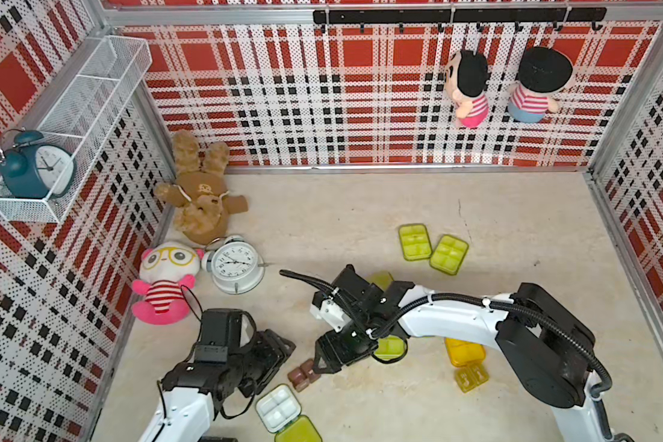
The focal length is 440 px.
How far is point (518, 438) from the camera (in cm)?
80.8
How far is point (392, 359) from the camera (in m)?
0.752
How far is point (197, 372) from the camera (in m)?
0.610
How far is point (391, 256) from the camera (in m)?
1.057
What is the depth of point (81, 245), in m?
0.865
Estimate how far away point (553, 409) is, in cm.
53.6
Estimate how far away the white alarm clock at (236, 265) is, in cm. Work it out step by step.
Real span ≈ 13.7 cm
Opposite edges: (236, 236), (236, 294)
Apparent span = 294 − 236 = 58 px
Depth = focal length × real span / apparent span = 440 × 13.7 / 58 = 103.9 cm
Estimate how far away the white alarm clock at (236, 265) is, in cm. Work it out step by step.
Real span ≈ 14.3 cm
Opposite edges: (203, 265), (268, 265)
Apparent span = 268 − 203 = 65 px
Depth = focal length × real span / apparent span = 440 × 14.3 / 65 = 96.8 cm
